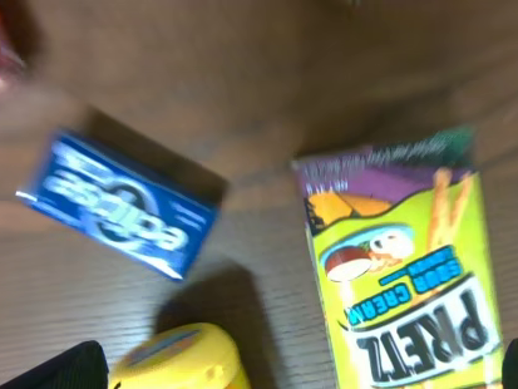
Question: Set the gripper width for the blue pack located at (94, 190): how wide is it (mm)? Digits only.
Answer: 37

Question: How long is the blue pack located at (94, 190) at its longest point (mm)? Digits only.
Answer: 76

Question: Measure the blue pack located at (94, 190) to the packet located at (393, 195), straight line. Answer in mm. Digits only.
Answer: 129

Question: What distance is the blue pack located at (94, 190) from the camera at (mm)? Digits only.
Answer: 177

